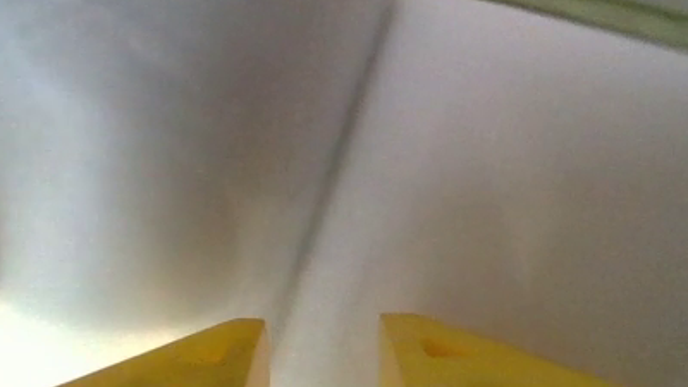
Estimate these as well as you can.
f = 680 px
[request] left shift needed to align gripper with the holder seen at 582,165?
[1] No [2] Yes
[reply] 1
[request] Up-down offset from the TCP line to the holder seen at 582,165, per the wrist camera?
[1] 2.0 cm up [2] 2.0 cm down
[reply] 1
